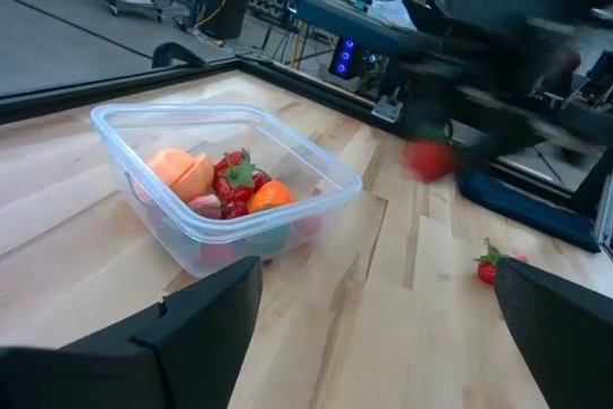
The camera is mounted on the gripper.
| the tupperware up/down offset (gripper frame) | Up 0.1 in. |
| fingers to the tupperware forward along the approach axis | 10.9 in. |
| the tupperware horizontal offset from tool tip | Left 5.8 in. |
